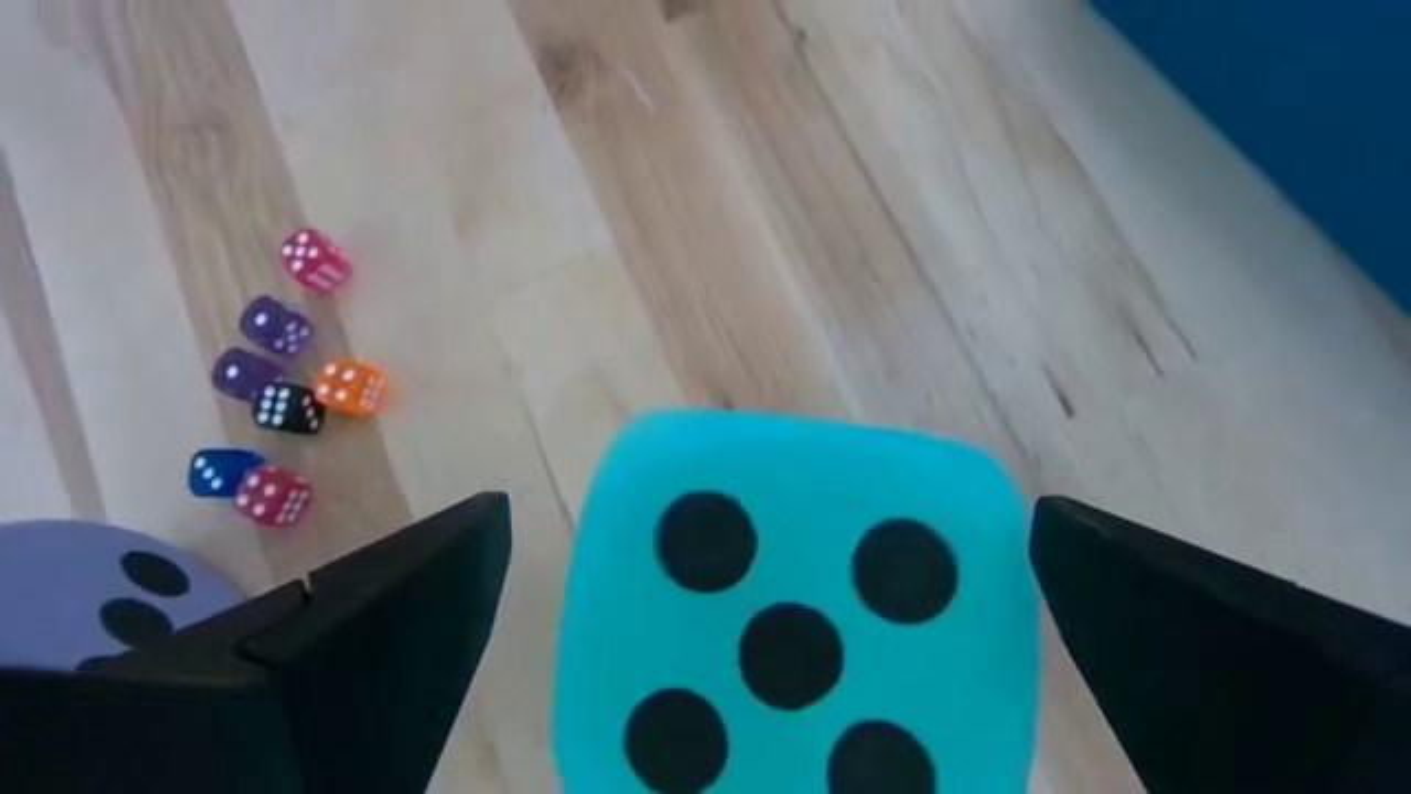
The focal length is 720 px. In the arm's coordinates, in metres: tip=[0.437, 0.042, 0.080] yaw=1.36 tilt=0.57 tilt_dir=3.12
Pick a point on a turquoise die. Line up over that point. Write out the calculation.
Turquoise die: at (790, 607)
Going straight down, the gripper lands at: (776, 523)
Offset right in the picture ≈ 0.002 m
Offset up in the picture ≈ -0.014 m
Picture right, in the arm's axes = (cos(yaw), sin(yaw)) = (cos(1.36), sin(1.36)) = (0.209, 0.978)
Picture up, in the arm's axes = (-sin(yaw), cos(yaw)) = (-0.978, 0.209)
Move = offset right × picture right + offset up × picture up = 0.002 × (0.209, 0.978) + (-0.014) × (-0.978, 0.209) = (0.014, -0.001) m
New position = tip + move = (0.437, 0.042) + (0.014, -0.001) = (0.451, 0.041) m
Length of the move = √(0.014² + (-0.001)²) = 0.014 m
Lined up already (within 0.02 m)? 0.014 < 0.02, so yes
